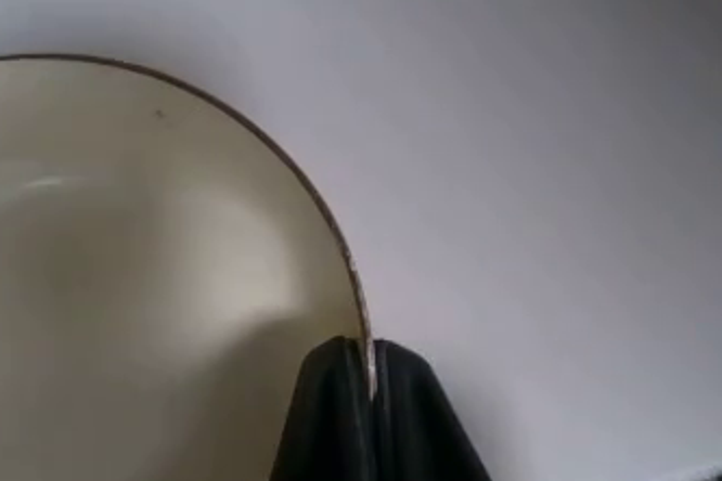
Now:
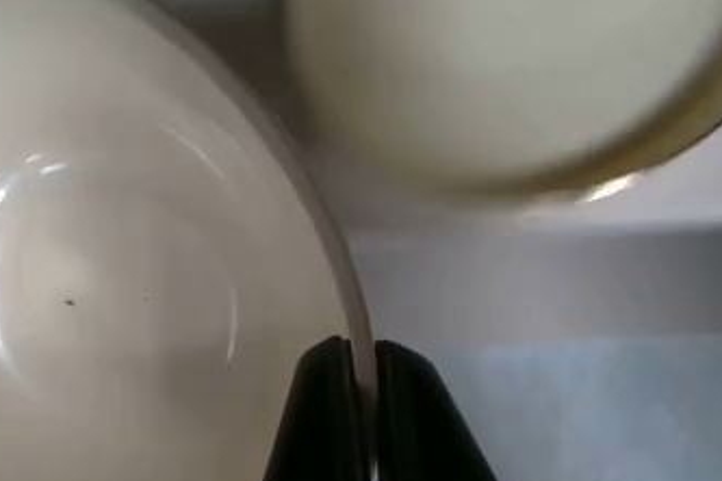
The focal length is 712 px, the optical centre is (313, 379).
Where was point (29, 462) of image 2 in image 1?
out of view
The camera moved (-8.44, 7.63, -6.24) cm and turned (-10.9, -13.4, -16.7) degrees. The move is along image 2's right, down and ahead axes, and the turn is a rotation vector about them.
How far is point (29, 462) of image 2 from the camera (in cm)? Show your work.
Same point in image 1: out of view, so can't triangulate
Estimated depth ~ 18.3 cm
